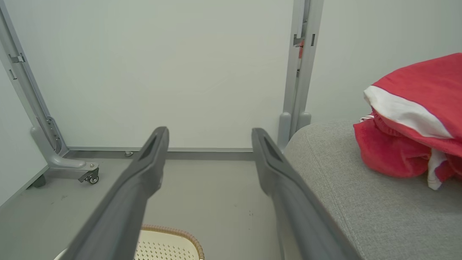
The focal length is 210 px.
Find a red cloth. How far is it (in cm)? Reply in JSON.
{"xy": [421, 99], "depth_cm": 23.7}
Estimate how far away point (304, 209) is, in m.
0.064
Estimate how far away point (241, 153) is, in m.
0.917
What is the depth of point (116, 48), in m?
0.708
